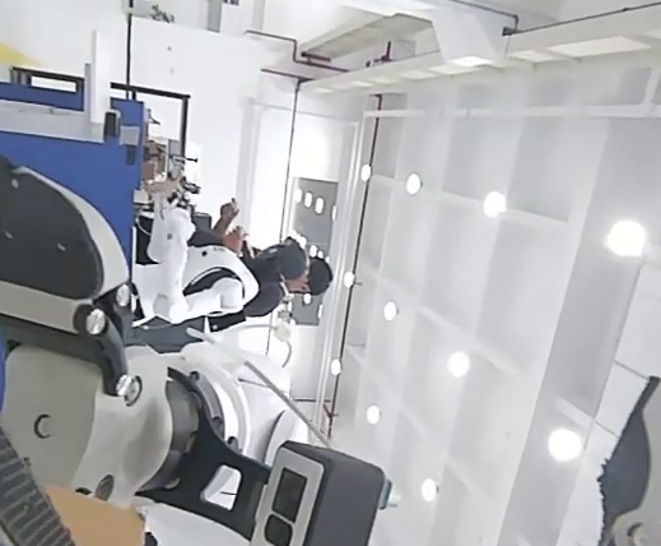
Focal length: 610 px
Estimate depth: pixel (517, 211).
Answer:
Roughly 858.6 centimeters from the viewpoint.
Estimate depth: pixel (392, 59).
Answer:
Roughly 946.5 centimeters from the viewpoint.
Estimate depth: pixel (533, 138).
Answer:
Roughly 852.5 centimeters from the viewpoint.
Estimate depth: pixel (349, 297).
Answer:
Roughly 988.3 centimeters from the viewpoint.
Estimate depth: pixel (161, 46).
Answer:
Roughly 886.9 centimeters from the viewpoint.
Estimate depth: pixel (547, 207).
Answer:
Roughly 833.0 centimeters from the viewpoint.
